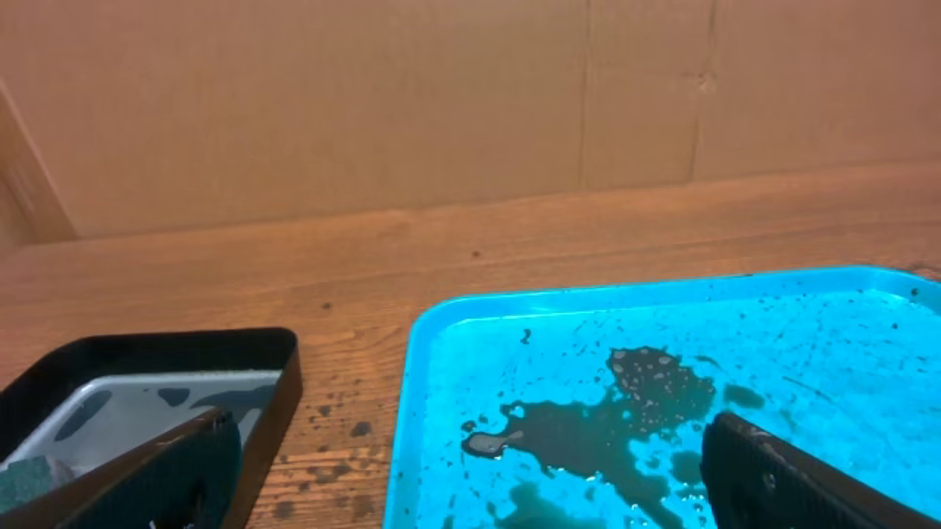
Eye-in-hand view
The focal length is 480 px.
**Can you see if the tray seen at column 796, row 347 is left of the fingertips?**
no

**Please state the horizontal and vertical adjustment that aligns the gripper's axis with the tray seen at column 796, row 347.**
9.1 inches right and 5.0 inches down

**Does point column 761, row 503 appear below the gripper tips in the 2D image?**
yes

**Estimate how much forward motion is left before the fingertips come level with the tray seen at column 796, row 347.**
8.1 inches

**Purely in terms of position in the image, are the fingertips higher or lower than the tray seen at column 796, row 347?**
lower

